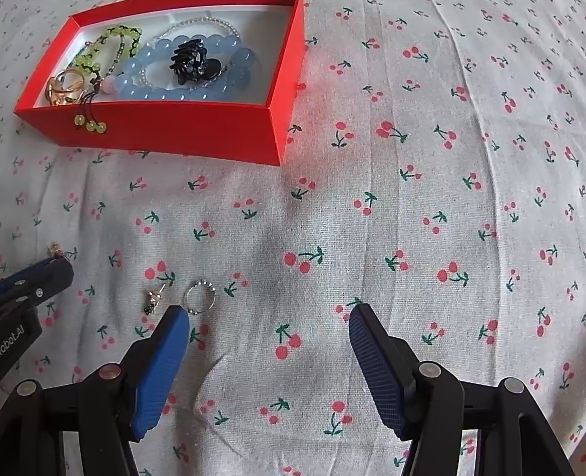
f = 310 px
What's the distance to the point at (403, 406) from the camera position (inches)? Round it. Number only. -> 3
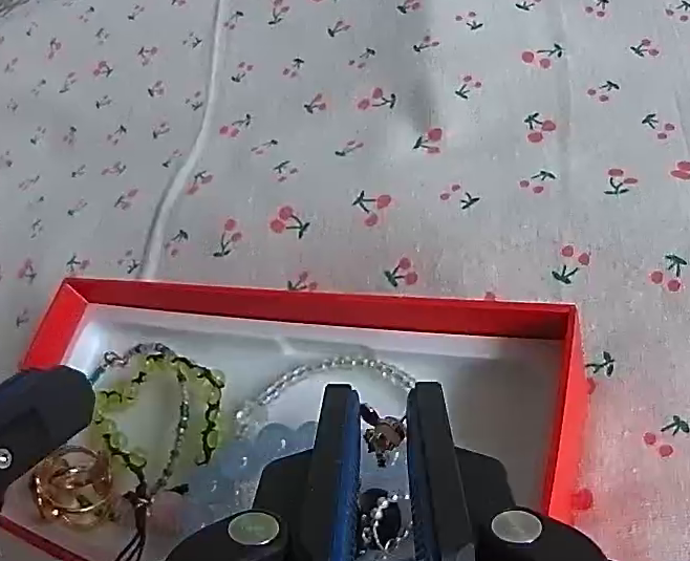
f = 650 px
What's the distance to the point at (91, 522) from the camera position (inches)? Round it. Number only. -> 7
